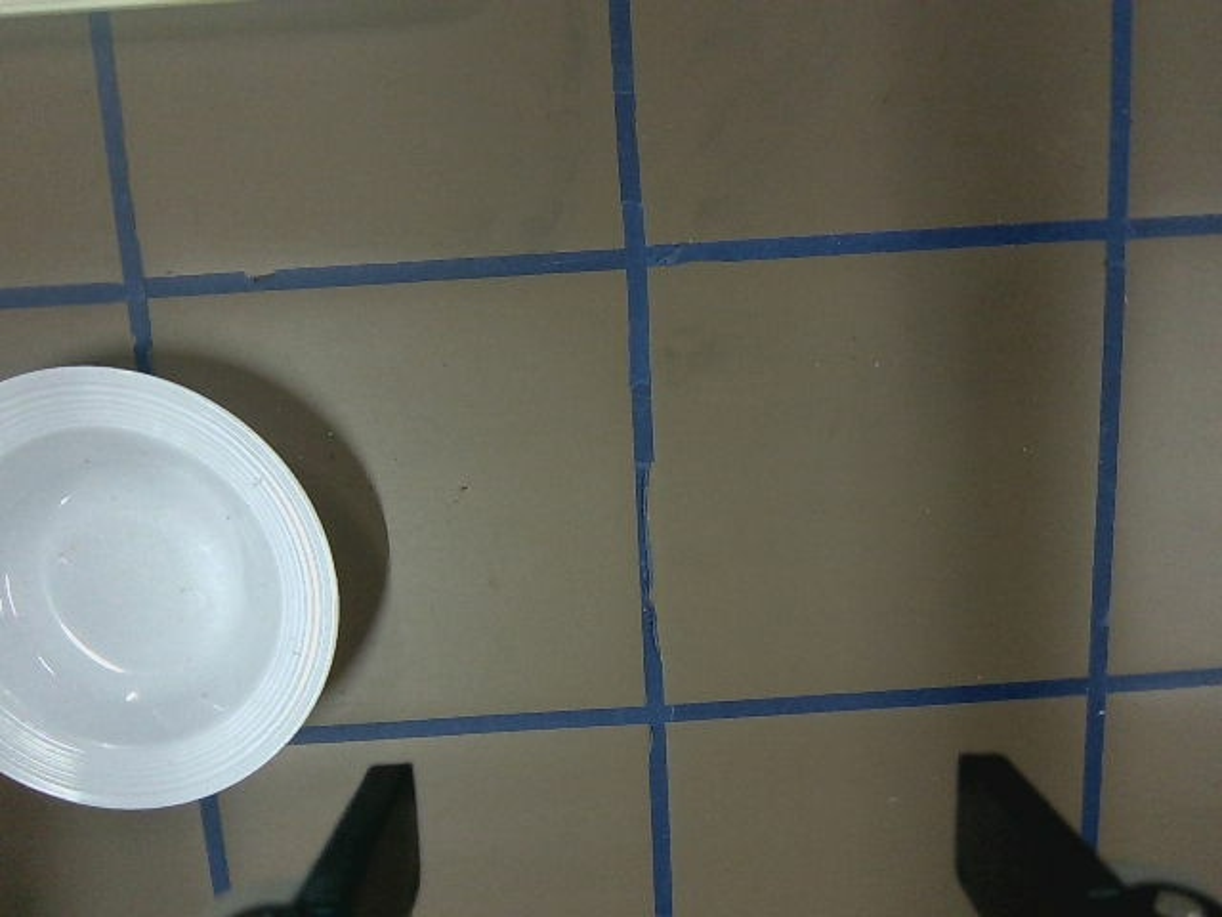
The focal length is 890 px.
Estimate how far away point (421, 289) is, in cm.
43.8
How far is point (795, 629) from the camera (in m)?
0.470
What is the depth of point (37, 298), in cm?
43.5
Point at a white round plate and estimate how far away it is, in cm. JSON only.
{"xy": [172, 597], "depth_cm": 45.5}
